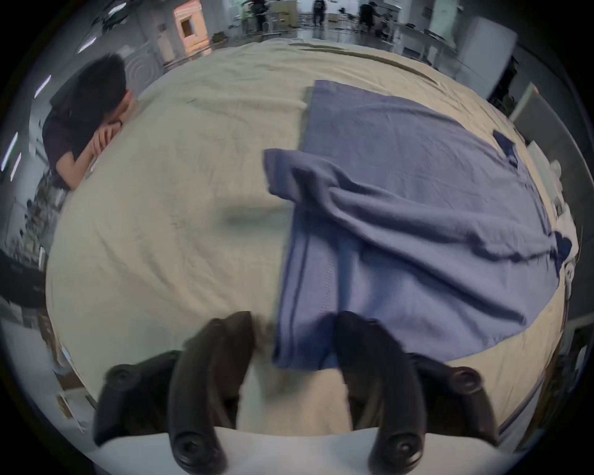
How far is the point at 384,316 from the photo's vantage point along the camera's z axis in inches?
3.86

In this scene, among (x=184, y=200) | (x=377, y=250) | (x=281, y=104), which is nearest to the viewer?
(x=377, y=250)

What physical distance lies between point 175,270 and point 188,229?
0.035m

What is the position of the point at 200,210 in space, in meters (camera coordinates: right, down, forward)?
(-0.082, -0.024, 0.133)

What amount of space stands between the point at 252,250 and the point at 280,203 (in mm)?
41

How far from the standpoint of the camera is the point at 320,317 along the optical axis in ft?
0.332

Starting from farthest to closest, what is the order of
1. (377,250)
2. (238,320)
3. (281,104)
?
(281,104) → (377,250) → (238,320)

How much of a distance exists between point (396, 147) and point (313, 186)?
0.420 ft

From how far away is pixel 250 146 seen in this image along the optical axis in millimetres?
153

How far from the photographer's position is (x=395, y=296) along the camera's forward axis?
0.329 feet

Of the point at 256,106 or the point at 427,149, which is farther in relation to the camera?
the point at 256,106

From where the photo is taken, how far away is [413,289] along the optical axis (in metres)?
0.102

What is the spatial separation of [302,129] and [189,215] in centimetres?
13.7

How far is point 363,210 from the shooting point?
109 millimetres

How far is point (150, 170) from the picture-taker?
158 mm

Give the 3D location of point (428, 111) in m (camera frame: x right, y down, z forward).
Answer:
(0.211, -0.204, 0.180)

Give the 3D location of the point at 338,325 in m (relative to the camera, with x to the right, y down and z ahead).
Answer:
(0.025, 0.053, 0.096)

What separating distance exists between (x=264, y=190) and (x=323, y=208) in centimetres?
5.7

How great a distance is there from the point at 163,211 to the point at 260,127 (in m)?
0.132

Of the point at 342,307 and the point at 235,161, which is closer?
the point at 342,307

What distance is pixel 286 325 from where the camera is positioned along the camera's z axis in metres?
0.100

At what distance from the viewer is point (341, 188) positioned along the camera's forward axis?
0.363 feet

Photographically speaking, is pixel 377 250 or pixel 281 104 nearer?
pixel 377 250
